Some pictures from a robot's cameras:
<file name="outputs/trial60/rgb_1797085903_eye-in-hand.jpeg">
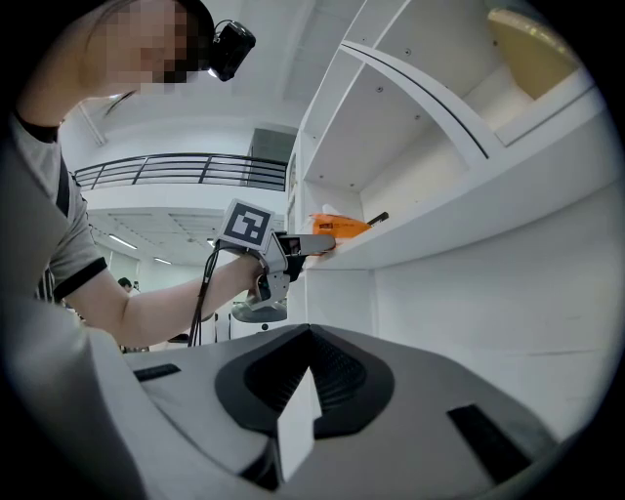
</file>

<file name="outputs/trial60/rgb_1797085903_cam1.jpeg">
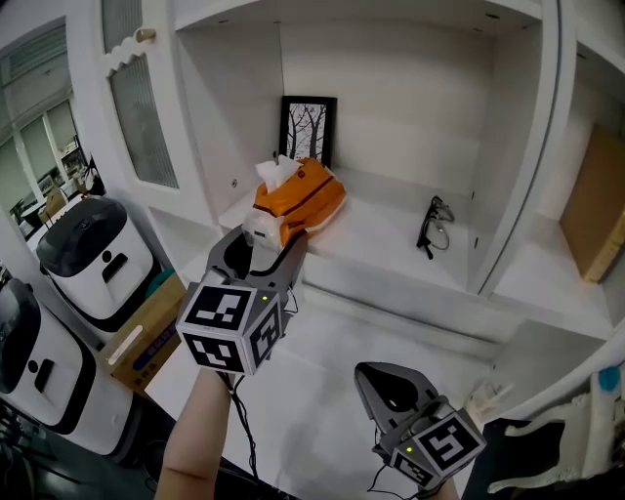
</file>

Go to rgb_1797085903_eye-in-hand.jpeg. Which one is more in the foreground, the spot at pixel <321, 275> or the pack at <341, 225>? the pack at <341, 225>
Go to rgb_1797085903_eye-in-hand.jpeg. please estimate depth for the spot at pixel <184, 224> about 233.3 centimeters
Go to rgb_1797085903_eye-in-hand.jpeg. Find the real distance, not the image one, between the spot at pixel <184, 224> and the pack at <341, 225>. about 331.4 centimeters
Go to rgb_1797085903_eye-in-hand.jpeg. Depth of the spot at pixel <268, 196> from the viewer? about 205.2 centimeters
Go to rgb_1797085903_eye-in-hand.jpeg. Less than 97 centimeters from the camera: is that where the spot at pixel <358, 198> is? yes
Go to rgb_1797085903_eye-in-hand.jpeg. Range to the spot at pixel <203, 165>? about 203.1 centimeters
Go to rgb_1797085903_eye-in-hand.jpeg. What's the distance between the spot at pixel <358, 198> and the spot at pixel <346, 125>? about 29.4 centimeters
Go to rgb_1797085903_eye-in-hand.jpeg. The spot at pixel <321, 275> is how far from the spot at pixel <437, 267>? about 29.6 centimeters
